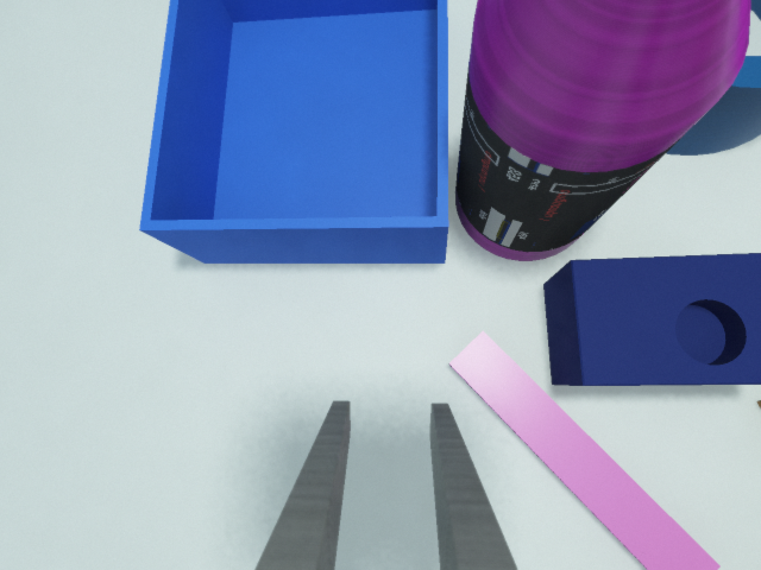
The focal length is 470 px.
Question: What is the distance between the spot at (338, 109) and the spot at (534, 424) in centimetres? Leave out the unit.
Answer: 16.3

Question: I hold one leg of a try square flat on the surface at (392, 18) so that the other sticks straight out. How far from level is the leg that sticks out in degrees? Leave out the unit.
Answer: 88

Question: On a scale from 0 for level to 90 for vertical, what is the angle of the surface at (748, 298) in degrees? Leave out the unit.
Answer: 0

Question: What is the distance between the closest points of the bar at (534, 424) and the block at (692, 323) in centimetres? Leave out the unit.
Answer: 0.5

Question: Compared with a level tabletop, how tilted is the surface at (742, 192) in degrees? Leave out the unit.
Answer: 0

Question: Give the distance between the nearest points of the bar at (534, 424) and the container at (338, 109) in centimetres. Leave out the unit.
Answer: 3.4

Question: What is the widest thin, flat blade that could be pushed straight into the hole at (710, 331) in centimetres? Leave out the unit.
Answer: 2.1

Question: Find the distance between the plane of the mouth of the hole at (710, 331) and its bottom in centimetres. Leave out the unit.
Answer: 1.1

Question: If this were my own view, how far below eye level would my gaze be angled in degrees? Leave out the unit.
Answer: 77

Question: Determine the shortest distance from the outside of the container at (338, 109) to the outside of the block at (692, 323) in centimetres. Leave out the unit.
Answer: 4.2

